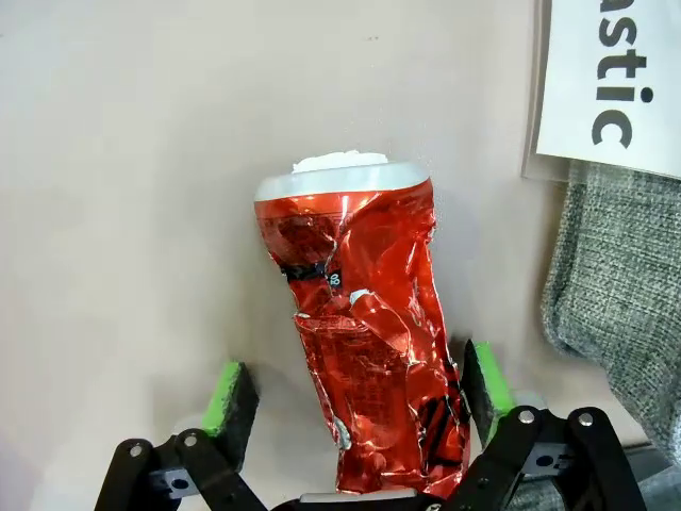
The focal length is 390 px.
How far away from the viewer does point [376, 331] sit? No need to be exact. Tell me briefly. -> Approximately 106 mm.
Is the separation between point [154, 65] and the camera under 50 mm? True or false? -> false
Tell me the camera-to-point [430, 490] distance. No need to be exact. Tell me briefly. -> 111 mm.
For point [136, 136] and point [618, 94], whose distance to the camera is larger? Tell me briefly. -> Point [136, 136] is the more distant one.
